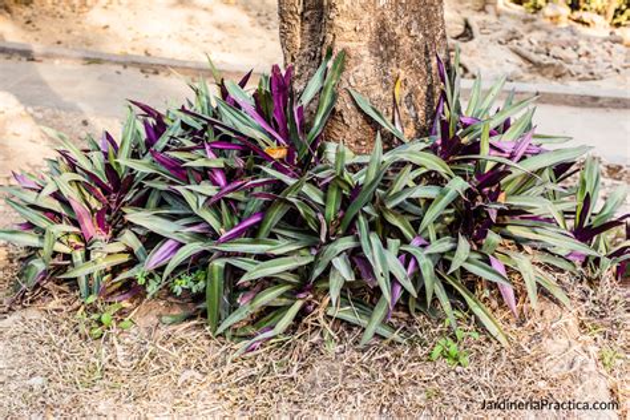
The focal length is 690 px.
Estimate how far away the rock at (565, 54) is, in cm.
702.5
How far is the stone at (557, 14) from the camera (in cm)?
797.3
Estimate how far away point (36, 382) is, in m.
2.582
